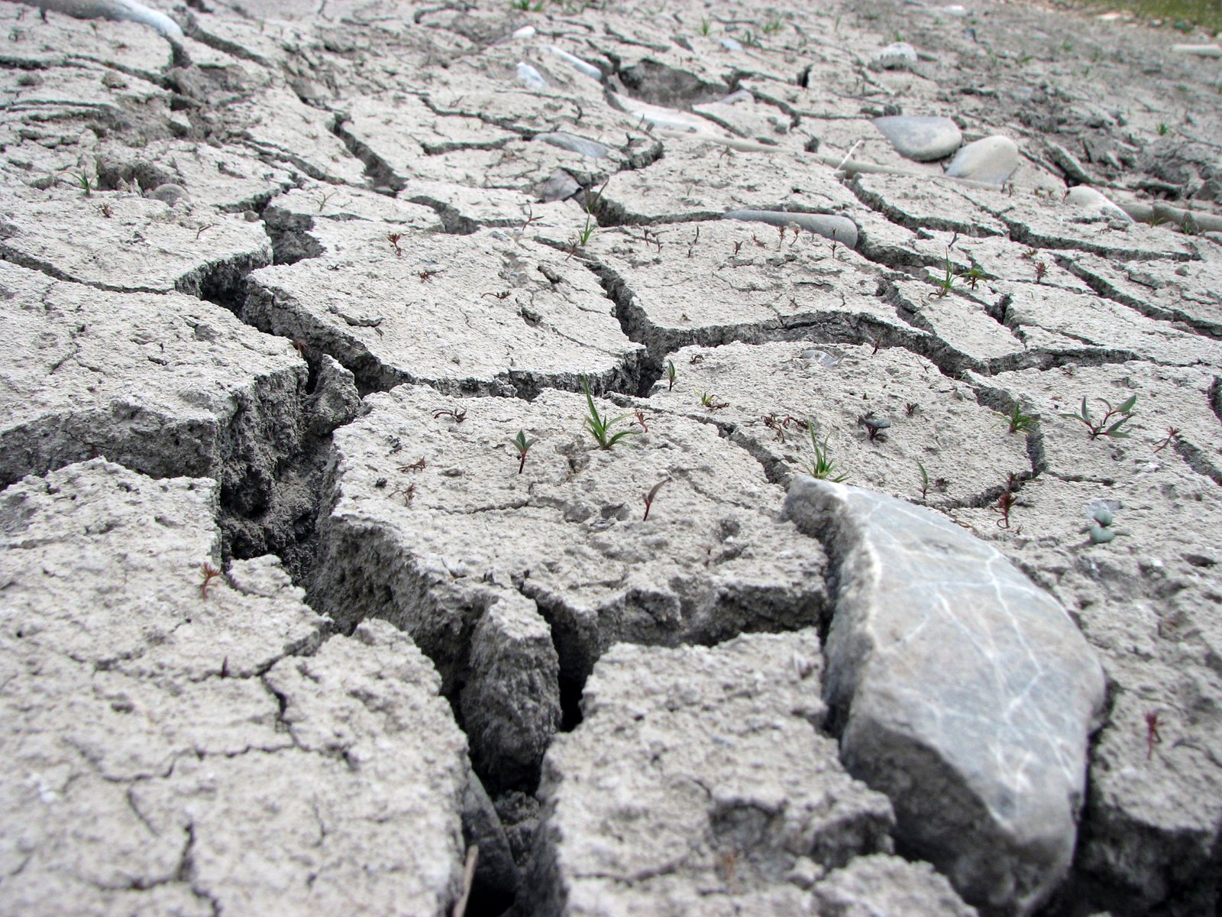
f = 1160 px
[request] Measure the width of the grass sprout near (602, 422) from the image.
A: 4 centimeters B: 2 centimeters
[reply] B: 2 centimeters
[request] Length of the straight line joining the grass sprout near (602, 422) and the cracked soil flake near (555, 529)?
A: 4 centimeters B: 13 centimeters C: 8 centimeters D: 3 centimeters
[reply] C: 8 centimeters
